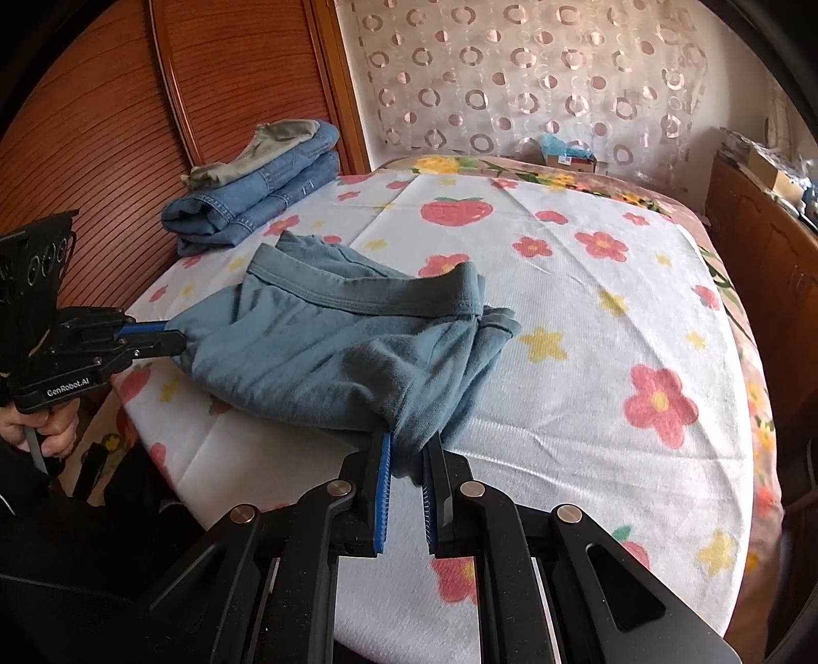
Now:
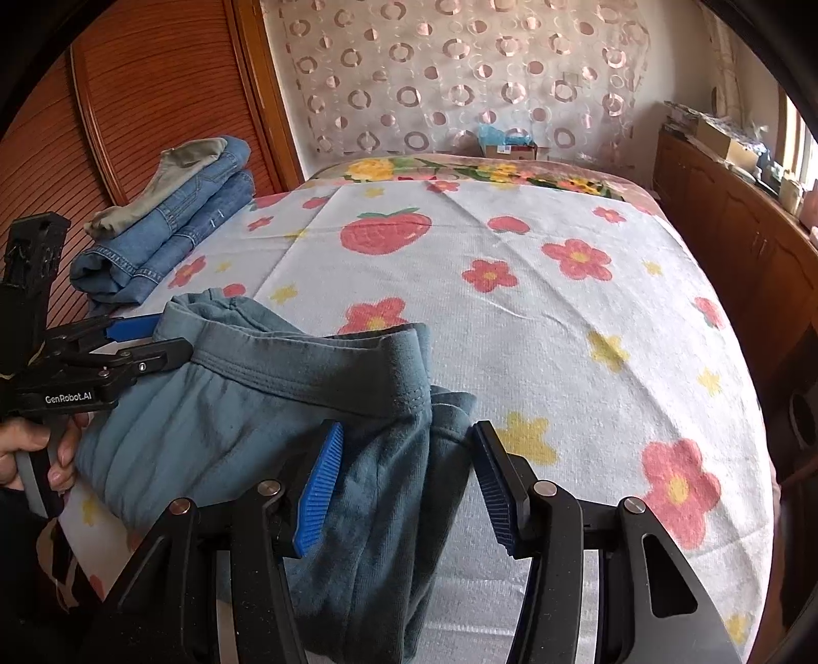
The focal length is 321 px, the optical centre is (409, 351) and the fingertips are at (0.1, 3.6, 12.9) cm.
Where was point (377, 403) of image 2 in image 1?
[441, 308]
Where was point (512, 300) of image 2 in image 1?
[546, 264]
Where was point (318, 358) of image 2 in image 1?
[398, 286]
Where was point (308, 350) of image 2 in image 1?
[390, 282]
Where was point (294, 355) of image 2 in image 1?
[379, 286]
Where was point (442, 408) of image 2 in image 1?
[492, 315]
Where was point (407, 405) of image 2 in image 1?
[464, 307]
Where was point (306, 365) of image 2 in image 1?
[388, 292]
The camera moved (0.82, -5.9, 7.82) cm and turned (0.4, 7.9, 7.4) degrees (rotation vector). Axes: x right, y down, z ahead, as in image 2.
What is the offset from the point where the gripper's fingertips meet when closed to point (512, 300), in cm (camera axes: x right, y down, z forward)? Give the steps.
Same point in image 1: (546, 264)
Lens distortion: too large to triangulate
Estimated depth: about 21.6 cm
Right of the camera: about 7.3 cm
Down from the camera: about -3.6 cm
Offset = (right, down, depth) - fingertips = (7.3, -3.6, 21.6) - (0.1, 3.6, 12.9) = (7.2, -7.2, 8.7) cm
Would closing now pinch that exact spot? no
